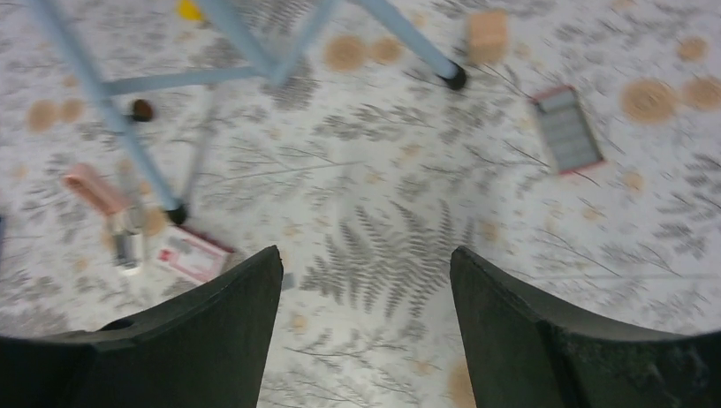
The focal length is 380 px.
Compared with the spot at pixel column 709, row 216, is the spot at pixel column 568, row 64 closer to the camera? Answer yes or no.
no
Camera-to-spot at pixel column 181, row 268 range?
13.7 in
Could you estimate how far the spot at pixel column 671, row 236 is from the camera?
11.0 in
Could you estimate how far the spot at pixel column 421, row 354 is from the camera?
12.0 in
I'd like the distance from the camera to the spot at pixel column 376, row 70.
14.1 in
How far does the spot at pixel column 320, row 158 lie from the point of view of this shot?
14.0 in
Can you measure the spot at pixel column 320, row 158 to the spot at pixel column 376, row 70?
3.9 in
